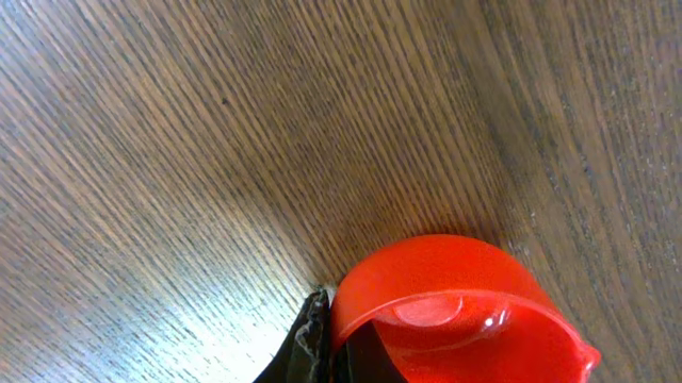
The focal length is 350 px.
Q1. What's the distance to the point at (310, 305) from the camera position?
A1. 0.083 m.

Q2. Depth of the point at (70, 50) from the viewer?
A2. 0.077 m.

Q3. Need the closer of the point at (210, 316) and the point at (135, 101) to the camera.
A3. The point at (135, 101).

